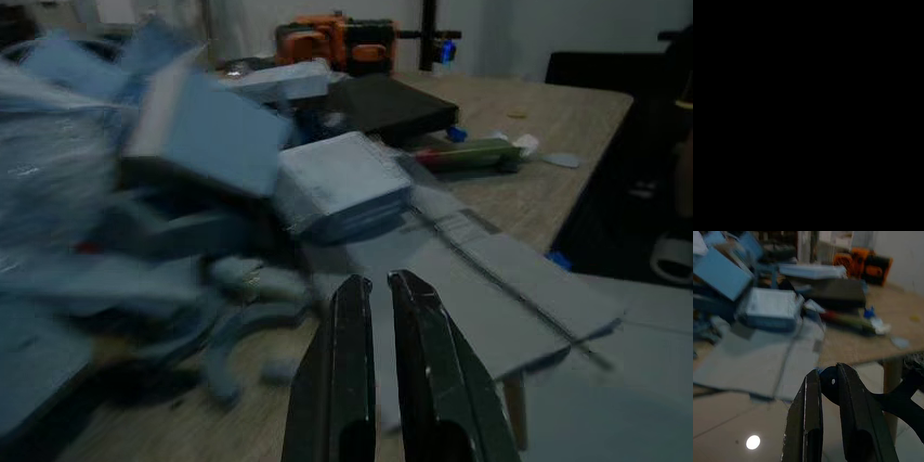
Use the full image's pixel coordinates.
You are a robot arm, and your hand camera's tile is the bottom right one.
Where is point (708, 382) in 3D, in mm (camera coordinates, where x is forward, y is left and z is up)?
(246, 124, -45)

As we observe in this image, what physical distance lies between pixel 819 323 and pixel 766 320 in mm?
110

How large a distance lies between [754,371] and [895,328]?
323 millimetres

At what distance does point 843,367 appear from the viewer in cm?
10.0

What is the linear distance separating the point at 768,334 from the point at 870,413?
0.928ft

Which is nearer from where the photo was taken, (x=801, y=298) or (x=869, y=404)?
(x=869, y=404)

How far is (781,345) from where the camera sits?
31.9cm

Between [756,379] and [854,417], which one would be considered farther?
[756,379]

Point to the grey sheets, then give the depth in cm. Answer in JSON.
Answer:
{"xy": [756, 363], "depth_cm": 28.2}

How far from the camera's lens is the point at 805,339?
0.34 m

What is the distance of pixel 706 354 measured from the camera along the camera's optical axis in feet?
0.94

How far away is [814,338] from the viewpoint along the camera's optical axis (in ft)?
1.13

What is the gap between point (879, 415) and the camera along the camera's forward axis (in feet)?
0.24

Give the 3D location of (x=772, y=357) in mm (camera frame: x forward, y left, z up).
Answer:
(295, 54, -16)

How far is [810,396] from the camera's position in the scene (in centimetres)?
8.0

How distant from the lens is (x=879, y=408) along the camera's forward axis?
0.08 m

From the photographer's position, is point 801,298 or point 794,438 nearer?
point 794,438

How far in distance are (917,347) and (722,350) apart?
1.141ft
